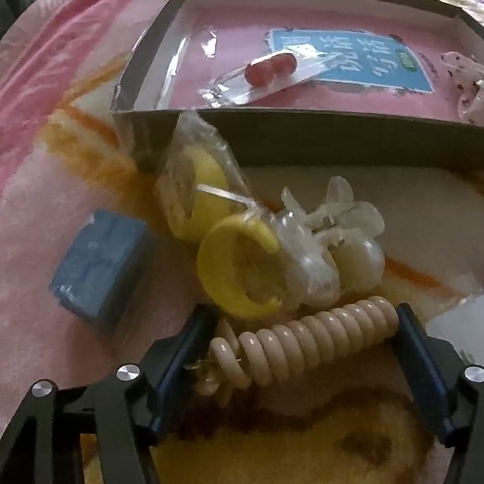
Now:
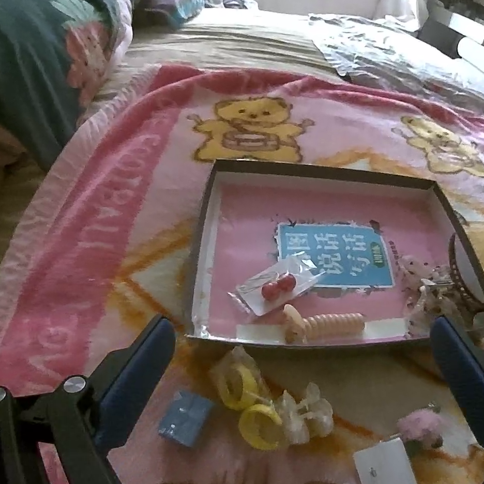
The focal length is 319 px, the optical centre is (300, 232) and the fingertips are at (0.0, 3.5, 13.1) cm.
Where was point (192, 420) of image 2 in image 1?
[105, 263]
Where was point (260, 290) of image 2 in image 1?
[243, 75]
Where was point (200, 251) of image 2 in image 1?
[160, 49]
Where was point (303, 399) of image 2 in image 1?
[322, 208]
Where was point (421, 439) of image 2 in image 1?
out of view
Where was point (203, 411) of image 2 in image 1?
[127, 245]
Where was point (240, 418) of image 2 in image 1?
[199, 252]
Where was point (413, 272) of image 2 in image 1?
[459, 71]
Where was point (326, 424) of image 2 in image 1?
[372, 259]
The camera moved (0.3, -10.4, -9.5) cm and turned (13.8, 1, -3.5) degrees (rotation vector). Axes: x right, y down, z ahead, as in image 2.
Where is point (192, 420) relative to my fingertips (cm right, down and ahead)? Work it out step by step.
Match in image 1: (105, 263)
Lens distortion: large, but it mostly cancels out here
Corrected for the turn = (105, 263) rotated by (-13.8, -1, 3.5) degrees = (83, 332)
Disparity in x = 83 - 192 = -109 px
Pixels from centre = 83 - 300 = -217 px
Depth = (focal length * move right - pixels from centre * move ahead) / disparity = (319 * 0.3 - (-217) * (-9.5)) / (-109) = (95.7 - 2061.5) / (-109) = -1965.8 / (-109) = 18.0 cm
Right of the camera ~ -7.3 cm
Down from the camera ~ 12.8 cm
Offset = (right, down, depth) - fingertips = (-7.3, 12.8, 18.0) - (0.0, 3.5, 13.1) = (-7.3, 9.3, 4.9) cm
Between the fingers? no
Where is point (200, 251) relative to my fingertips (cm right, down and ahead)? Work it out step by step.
Match in image 1: (160, 49)
Lens distortion: too large to triangulate
Estimated depth ~ 29.7 cm
Right of the camera ~ -9.6 cm
Down from the camera ~ 1.9 cm
Offset = (right, down, depth) - fingertips = (-9.6, 1.9, 29.7) - (0.0, 3.5, 13.1) = (-9.6, -1.6, 16.6) cm
Between the fingers? no
